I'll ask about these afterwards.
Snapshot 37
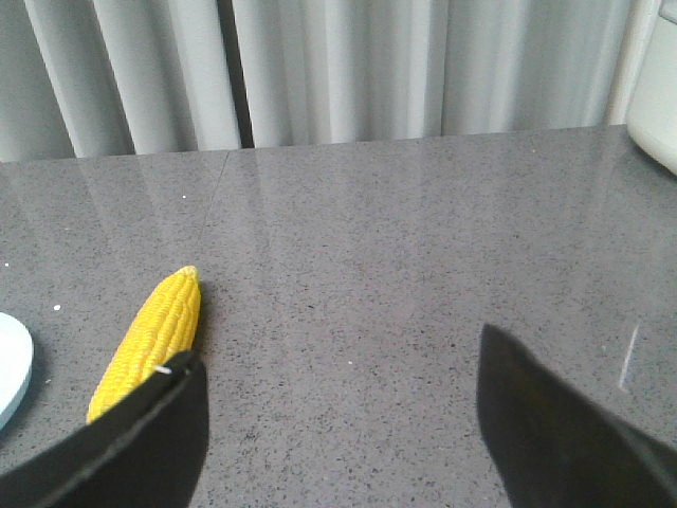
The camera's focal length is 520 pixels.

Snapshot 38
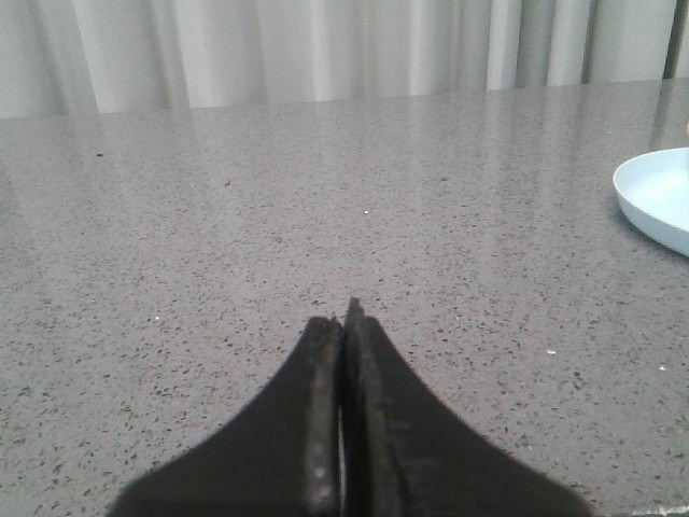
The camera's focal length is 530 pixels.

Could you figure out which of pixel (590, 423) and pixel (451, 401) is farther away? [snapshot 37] Pixel (451, 401) is the farther one.
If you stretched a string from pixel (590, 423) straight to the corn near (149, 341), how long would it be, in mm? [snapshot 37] They're about 335 millimeters apart.
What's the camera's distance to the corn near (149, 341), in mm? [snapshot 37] I'd estimate 365 millimeters.
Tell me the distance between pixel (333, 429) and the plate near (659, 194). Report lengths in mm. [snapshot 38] Approximately 369 millimeters.
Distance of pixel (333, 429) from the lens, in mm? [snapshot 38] 77 millimeters, roughly.
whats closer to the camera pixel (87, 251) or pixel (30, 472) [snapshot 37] Pixel (30, 472) is nearer the lens.
